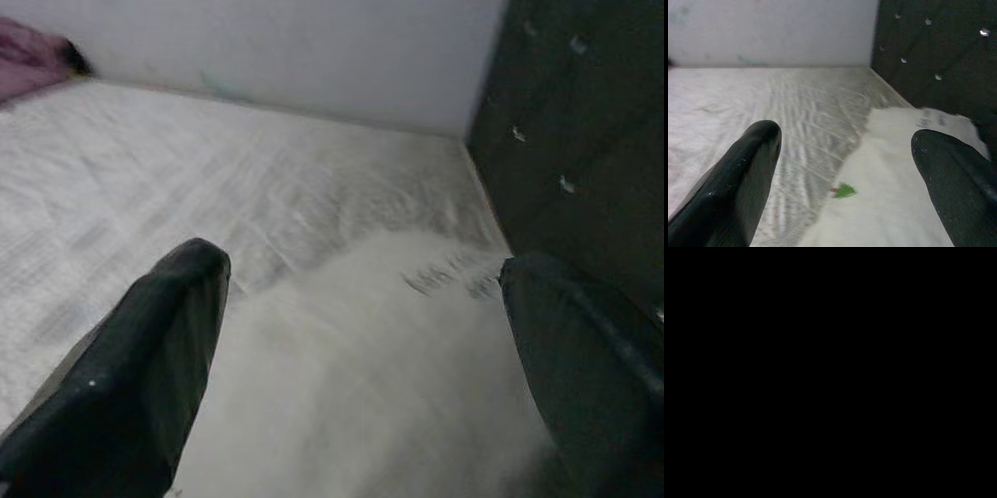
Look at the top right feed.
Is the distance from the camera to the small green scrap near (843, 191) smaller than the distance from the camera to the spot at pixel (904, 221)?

no

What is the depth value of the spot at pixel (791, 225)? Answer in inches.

17.7

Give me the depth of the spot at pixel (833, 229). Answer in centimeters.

32.9

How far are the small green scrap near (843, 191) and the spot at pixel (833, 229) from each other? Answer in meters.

0.075

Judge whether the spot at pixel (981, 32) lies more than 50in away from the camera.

no

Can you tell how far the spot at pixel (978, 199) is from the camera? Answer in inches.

2.4

